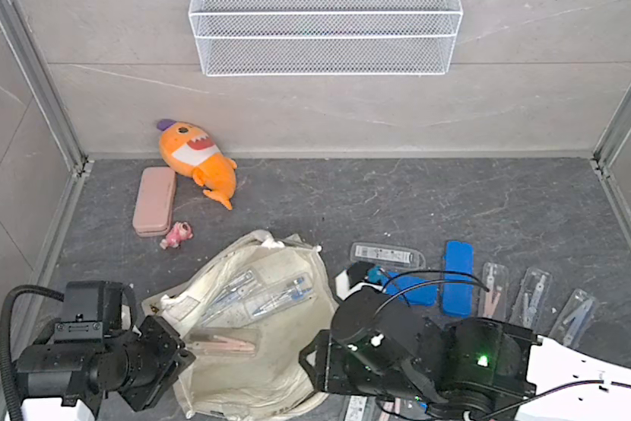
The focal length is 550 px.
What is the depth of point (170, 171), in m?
1.165
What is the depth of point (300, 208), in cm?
114.5
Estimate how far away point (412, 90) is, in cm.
114.0
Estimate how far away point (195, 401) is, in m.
0.745
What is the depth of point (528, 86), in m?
1.137
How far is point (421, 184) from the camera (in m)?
1.183
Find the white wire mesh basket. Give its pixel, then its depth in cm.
(318, 30), 90.1 cm
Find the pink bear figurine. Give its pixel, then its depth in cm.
(179, 232), 107.2 cm
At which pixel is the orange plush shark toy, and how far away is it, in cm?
(188, 151), 112.9 cm
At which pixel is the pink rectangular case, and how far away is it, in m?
(154, 200), 1.126 m
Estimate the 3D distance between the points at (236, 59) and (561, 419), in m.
0.763
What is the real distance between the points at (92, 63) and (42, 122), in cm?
17.6
